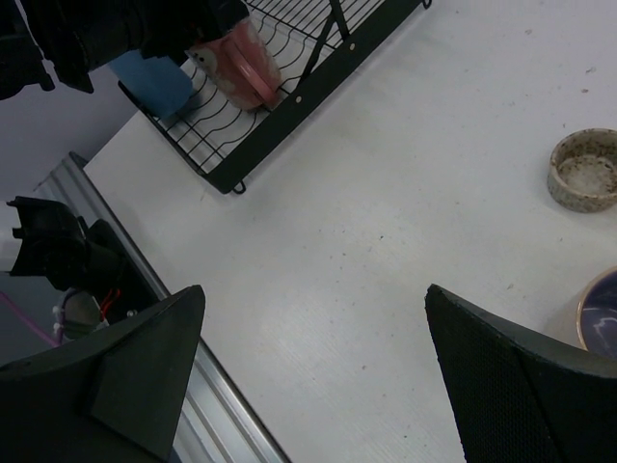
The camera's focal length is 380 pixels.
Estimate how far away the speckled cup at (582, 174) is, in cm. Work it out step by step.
Physical size ≈ 7.5 cm
Edges: (582, 130), (582, 211)
Apparent size = 211 - 130 = 81 px
Distance = focal length · physical size / apparent size = 380 · 7.5 / 81 = 35.2 cm
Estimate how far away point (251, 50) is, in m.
0.442
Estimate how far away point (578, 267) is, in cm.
34.3
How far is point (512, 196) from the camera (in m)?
0.387
